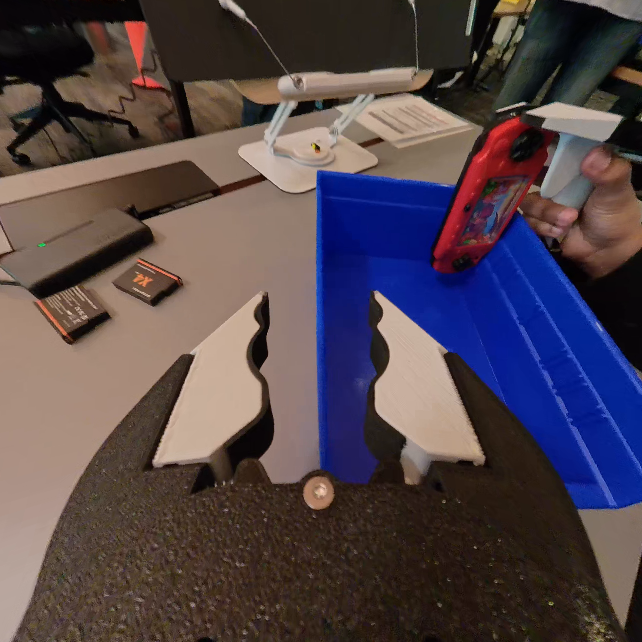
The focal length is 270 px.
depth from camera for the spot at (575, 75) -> 1151 mm
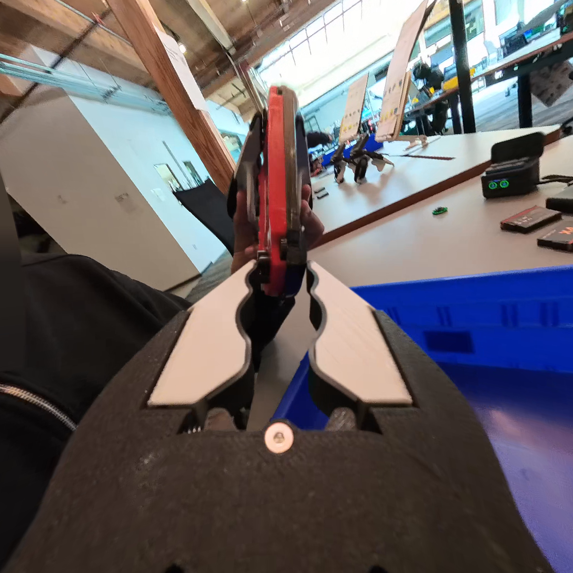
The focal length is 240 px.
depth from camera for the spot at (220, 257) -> 4958 mm
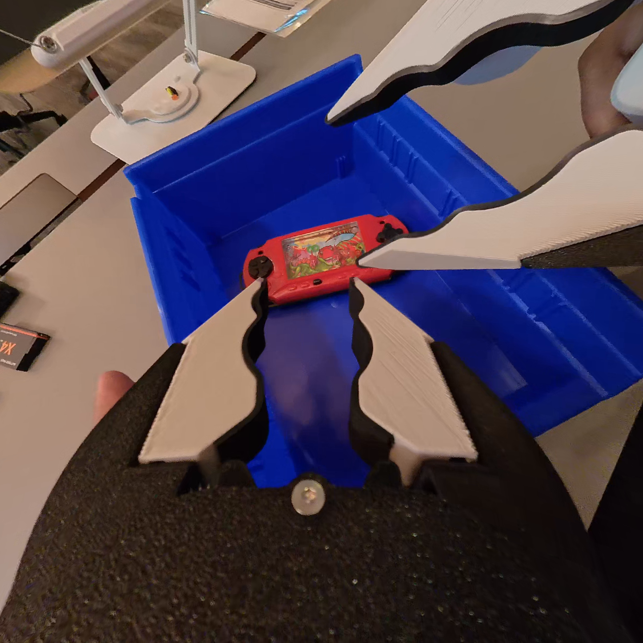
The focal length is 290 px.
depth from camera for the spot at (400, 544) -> 48 mm
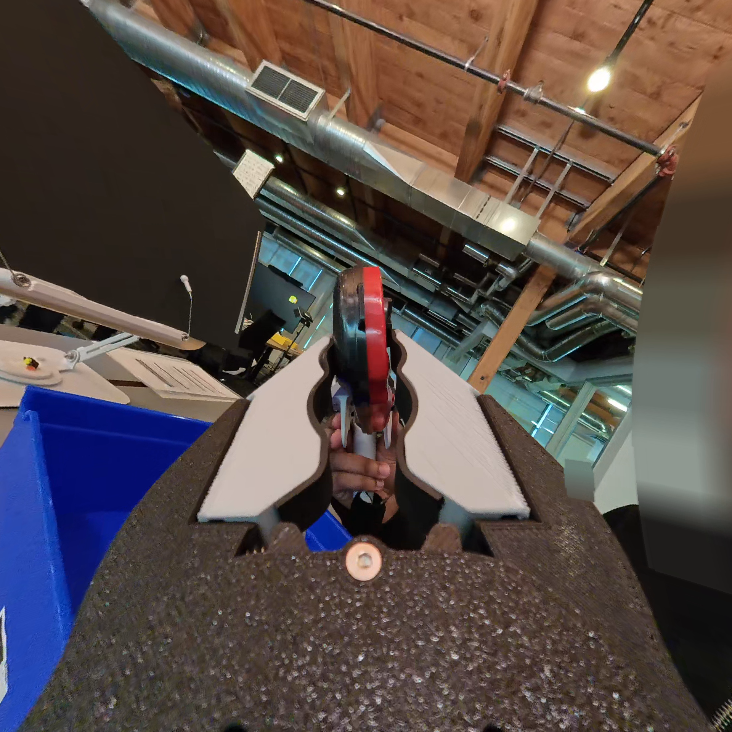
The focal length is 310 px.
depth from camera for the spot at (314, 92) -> 2716 mm
